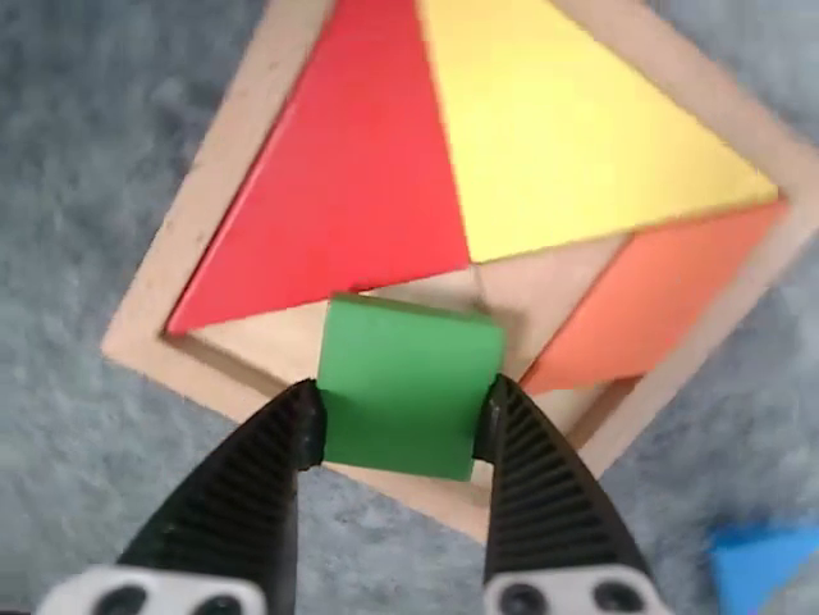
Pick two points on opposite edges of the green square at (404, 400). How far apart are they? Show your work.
Physical size: about 3.8 cm
Opposite edges: (394, 471), (418, 305)
Size in pixels = sqrt((418 - 394)^2 + (471 - 305)^2) = 168 px
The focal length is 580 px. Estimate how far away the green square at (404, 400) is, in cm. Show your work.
Distance from the camera = focal length * physical size / size in pixels = 580 * 3.8 / 168 = 13.1 cm
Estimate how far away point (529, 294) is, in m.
0.147
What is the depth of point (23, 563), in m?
0.165
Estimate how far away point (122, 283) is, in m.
0.140
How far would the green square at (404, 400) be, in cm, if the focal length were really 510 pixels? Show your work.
Distance from the camera = focal length * physical size / size in pixels = 510 * 3.8 / 168 = 11.5 cm
